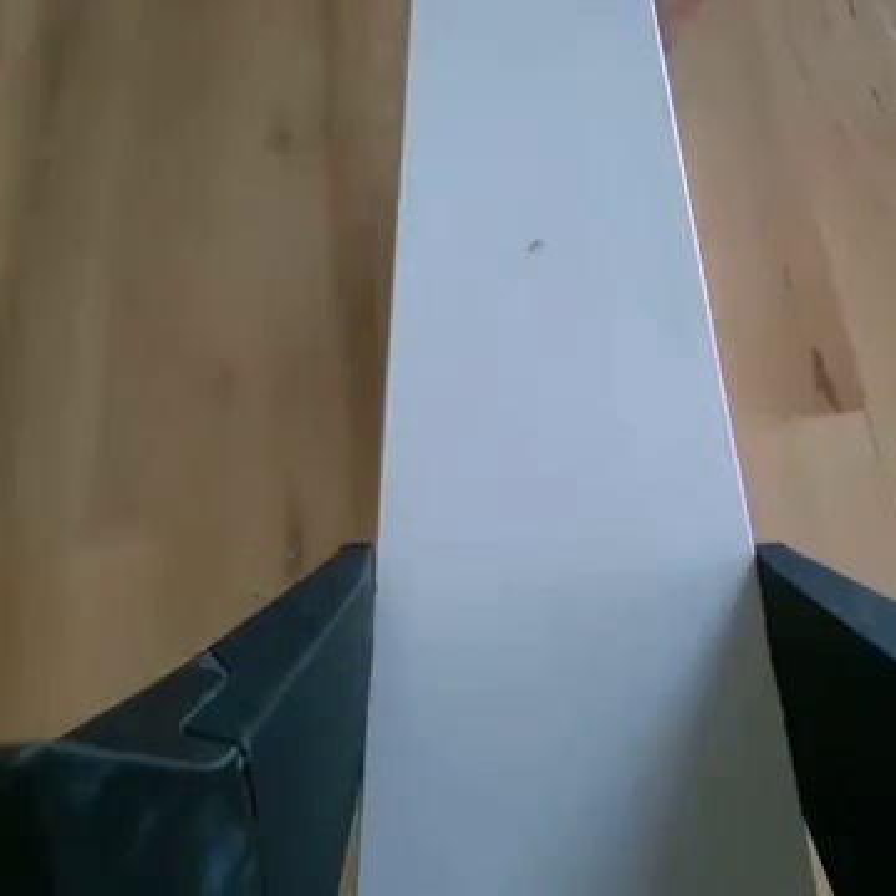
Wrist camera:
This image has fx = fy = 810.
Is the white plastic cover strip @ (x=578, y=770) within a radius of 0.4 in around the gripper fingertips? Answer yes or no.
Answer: No.
